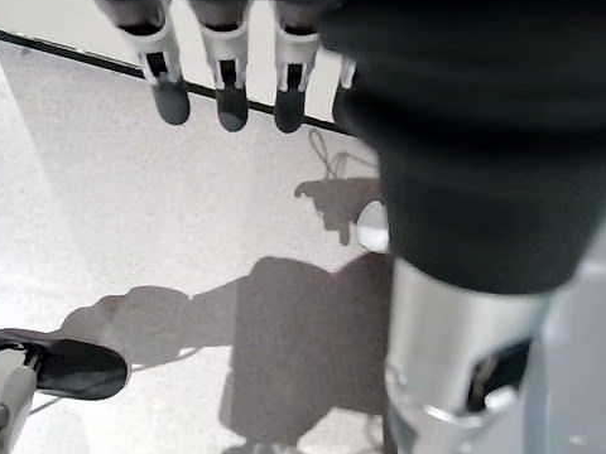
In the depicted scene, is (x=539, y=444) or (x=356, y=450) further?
(x=356, y=450)

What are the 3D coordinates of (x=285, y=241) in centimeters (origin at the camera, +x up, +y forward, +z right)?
(-2.5, 64.5, -2.9)

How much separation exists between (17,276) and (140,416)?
25.2 cm

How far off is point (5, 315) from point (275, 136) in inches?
19.50

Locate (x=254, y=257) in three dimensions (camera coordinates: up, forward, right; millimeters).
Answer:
(-50, 615, -79)

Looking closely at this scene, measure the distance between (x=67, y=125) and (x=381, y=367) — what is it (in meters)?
0.63

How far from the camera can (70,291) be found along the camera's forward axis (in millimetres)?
501

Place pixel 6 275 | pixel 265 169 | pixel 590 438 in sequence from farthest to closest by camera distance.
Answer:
pixel 265 169
pixel 6 275
pixel 590 438

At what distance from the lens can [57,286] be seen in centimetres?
49.7

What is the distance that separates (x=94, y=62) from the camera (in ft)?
2.01

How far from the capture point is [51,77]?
22.90 inches

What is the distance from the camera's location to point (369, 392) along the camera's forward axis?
62.2cm

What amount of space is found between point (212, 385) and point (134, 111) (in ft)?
1.46

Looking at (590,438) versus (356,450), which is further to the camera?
(356,450)

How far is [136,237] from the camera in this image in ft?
1.83

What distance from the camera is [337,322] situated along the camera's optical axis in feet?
2.08

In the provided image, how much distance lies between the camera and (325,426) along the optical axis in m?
0.57

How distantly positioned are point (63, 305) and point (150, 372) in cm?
15.0

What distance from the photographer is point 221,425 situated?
0.51 metres

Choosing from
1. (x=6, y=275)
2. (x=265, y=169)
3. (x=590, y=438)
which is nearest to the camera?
(x=590, y=438)

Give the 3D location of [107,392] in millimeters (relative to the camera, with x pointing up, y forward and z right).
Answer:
(-211, 457, -248)

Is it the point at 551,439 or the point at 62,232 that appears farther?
the point at 62,232

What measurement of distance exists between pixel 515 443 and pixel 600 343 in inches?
4.71
